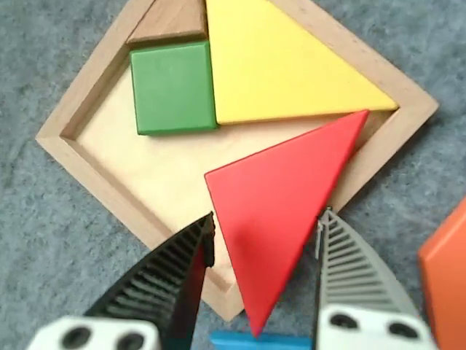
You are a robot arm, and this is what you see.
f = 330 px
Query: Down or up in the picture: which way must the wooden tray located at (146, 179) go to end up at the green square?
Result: up
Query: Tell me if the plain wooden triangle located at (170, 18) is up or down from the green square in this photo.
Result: up
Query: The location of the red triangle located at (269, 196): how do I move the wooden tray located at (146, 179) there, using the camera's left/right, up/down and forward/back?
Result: right: 54 millimetres, down: 6 millimetres, back: 25 millimetres
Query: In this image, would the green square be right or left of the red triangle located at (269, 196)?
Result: left
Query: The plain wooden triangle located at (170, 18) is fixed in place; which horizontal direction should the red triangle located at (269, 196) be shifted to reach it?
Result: left
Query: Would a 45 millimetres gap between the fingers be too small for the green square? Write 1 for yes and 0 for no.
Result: 0
